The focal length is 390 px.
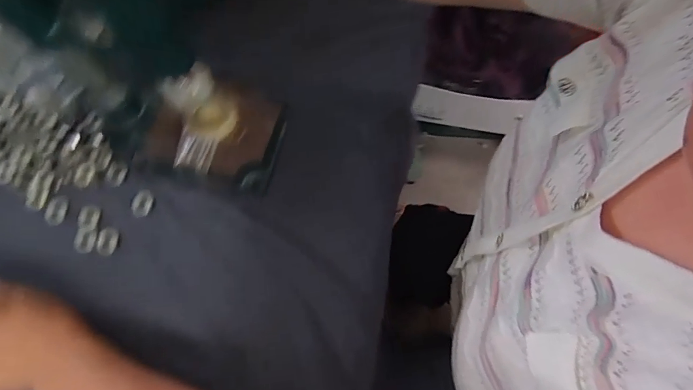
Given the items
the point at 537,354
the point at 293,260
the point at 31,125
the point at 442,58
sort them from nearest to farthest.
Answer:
the point at 537,354, the point at 293,260, the point at 31,125, the point at 442,58

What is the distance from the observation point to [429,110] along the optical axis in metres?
0.85

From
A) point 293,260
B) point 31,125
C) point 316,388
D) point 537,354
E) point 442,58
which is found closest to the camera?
point 537,354

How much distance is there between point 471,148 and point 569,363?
849 mm

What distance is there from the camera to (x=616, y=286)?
7.02 inches

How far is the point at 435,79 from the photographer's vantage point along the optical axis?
795mm

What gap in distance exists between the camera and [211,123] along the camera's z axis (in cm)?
38.0

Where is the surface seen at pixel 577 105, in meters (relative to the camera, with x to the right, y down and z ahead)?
(0.145, -0.056, 0.244)

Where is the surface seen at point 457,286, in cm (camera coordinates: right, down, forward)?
(11.8, 9.7, 41.5)

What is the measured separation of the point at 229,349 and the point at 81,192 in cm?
22.5

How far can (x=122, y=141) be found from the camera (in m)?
0.41

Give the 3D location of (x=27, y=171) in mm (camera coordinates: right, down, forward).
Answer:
(-332, -24, 406)

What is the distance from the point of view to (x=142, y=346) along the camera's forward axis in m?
0.34

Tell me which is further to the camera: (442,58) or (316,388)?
(442,58)

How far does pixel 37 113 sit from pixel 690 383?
55.8cm

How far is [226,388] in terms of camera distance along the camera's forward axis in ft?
1.06

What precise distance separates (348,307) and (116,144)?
293 mm

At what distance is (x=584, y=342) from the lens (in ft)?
0.63

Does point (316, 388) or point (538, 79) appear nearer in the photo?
point (316, 388)

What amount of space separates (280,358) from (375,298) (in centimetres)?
9.9

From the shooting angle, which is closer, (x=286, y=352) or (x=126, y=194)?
(x=286, y=352)

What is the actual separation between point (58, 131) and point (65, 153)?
0.093 feet

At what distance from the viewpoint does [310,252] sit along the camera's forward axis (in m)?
0.37
